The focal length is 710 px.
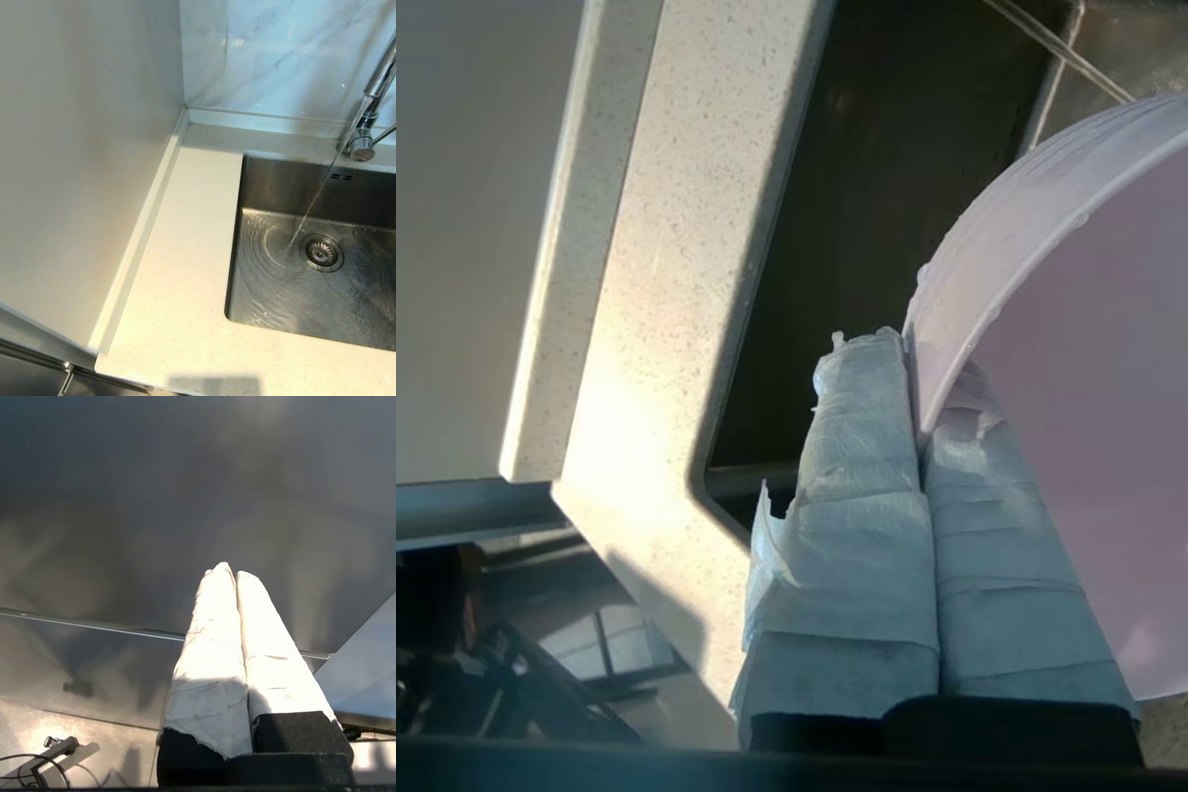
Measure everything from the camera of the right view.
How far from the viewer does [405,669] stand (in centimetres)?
79.5

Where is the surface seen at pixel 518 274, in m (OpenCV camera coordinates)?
(-0.205, -0.092, 0.551)

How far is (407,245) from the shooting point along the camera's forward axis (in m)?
0.501

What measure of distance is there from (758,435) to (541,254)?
219mm

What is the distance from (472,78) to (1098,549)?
48.2 centimetres

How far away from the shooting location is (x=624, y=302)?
54.6 cm

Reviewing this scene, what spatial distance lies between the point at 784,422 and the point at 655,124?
23.1cm

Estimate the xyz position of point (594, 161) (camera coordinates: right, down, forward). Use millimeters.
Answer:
(-143, -171, 528)

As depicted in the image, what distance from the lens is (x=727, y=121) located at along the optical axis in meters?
0.450

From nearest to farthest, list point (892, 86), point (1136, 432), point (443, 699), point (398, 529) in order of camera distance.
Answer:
1. point (1136, 432)
2. point (892, 86)
3. point (398, 529)
4. point (443, 699)

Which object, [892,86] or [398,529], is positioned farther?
[398,529]

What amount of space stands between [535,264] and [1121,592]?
19.27 inches

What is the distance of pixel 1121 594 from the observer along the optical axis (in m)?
0.185

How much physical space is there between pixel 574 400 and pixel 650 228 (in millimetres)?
167

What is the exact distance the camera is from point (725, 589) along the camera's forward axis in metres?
0.442

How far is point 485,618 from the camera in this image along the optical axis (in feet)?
3.009

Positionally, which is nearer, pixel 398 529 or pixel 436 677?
pixel 398 529

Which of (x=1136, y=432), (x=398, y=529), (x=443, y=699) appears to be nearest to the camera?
(x=1136, y=432)

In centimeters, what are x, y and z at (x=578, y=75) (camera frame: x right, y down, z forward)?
(-14.7, -22.4, 50.6)

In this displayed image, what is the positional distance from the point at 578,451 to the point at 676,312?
0.579 ft

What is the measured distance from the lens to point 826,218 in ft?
1.501

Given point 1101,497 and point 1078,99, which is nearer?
point 1101,497

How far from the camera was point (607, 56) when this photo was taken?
0.502 metres
